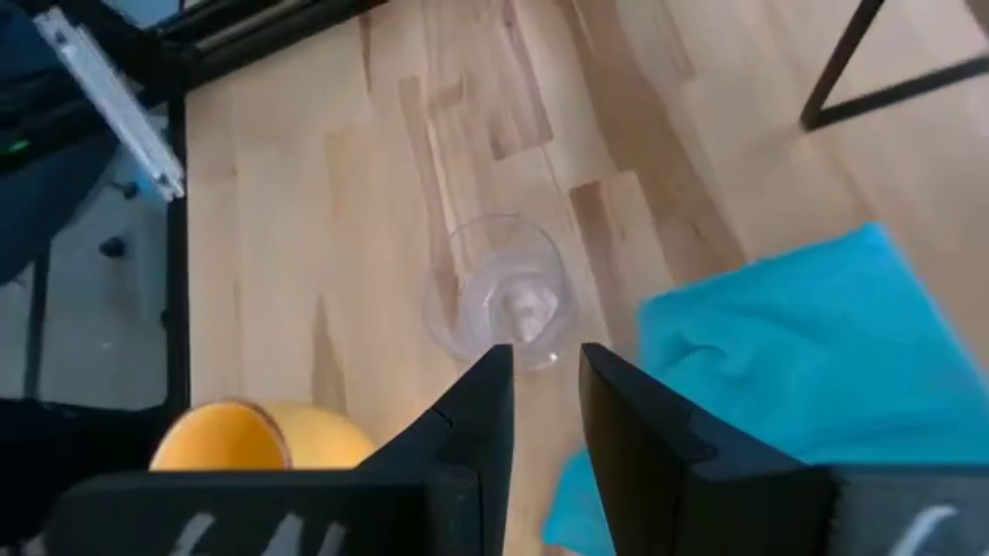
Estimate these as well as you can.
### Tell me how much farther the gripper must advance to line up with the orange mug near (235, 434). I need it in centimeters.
11.5 centimeters

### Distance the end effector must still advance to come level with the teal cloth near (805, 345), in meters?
0.131 meters

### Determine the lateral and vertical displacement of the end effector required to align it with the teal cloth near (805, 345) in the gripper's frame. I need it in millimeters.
right by 144 millimeters, down by 65 millimeters

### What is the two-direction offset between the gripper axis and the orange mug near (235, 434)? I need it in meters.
left by 0.149 meters, down by 0.109 meters

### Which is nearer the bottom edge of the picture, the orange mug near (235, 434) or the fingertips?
the orange mug near (235, 434)

